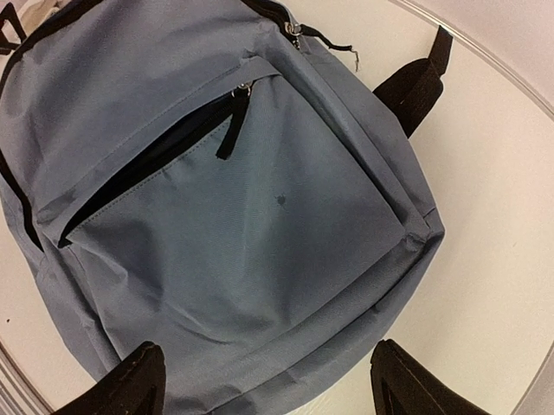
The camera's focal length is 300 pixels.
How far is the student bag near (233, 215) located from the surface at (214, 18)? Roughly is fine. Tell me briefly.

Roughly 184 mm.

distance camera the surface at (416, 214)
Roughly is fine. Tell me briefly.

207 mm.

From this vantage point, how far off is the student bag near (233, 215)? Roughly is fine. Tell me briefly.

Depth: 199 mm.

